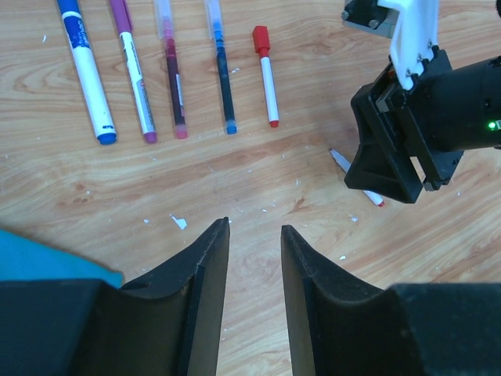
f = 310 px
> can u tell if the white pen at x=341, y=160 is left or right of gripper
right
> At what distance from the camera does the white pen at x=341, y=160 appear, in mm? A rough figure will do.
323
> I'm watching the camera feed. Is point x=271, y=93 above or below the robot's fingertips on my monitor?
Above
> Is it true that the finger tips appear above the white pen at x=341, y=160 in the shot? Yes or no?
No
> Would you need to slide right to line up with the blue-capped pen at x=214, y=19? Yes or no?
No
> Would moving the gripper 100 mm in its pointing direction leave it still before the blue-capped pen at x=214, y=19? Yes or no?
Yes
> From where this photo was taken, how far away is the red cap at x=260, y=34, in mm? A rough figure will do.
308
